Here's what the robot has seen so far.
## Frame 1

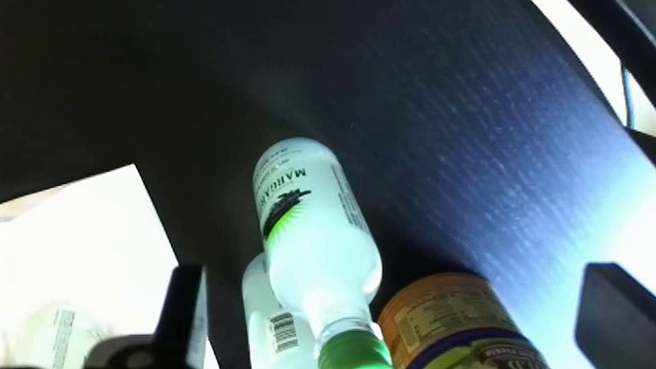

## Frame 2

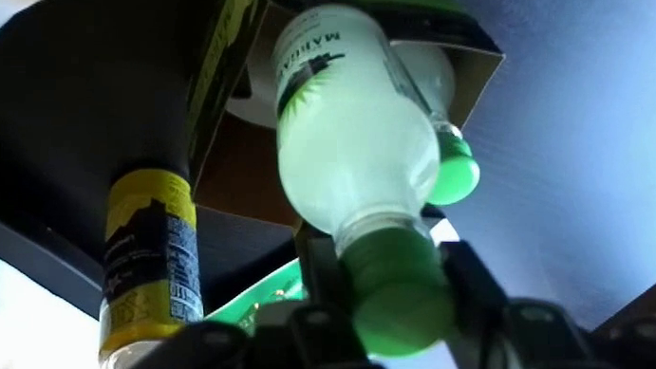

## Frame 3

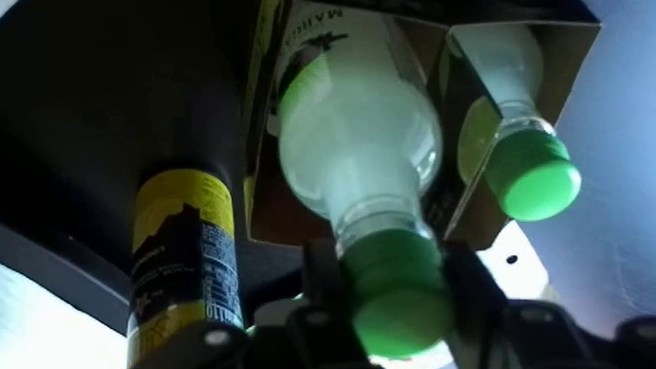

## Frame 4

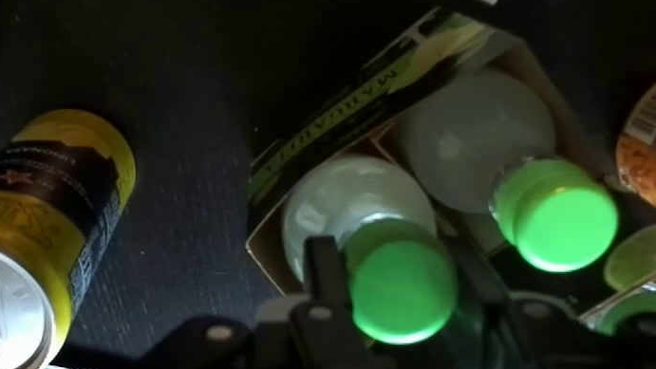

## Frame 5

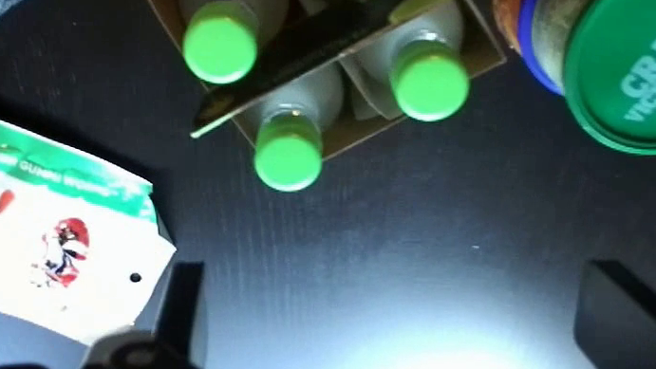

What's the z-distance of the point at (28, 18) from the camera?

About 15.6 inches

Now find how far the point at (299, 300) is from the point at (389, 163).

About 4.9 inches

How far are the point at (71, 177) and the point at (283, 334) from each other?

About 7.6 inches

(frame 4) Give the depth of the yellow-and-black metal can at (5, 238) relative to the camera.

About 7.6 inches

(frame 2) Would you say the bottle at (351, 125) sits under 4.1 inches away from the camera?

No

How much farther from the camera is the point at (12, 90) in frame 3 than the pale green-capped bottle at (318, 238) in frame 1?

3.0 inches

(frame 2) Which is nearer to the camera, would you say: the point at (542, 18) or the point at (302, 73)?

The point at (302, 73)

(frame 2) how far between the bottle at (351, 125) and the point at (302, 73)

About 1.5 inches

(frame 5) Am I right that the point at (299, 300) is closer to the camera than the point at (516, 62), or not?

No

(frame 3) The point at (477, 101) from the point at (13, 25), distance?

About 9.1 inches

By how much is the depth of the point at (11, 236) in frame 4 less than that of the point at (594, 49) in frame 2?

10.7 inches

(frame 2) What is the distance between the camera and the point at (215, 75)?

About 13.7 inches

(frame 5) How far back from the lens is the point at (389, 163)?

About 17.8 inches

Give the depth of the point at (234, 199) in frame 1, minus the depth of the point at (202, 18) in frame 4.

2.7 inches

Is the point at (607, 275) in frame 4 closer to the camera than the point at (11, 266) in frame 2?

Yes

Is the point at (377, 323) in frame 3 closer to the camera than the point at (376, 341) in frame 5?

Yes

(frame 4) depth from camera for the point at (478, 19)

About 12.8 inches

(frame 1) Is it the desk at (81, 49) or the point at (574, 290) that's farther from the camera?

The point at (574, 290)

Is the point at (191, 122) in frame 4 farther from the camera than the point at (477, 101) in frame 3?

Yes

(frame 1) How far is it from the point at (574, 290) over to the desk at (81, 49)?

About 13.1 inches

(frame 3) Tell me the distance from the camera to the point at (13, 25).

About 13.1 inches

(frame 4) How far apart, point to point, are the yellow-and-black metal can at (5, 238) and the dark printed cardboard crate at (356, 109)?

About 5.4 inches

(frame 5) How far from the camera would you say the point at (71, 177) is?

About 17.1 inches

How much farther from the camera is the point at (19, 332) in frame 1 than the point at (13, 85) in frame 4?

2.3 inches

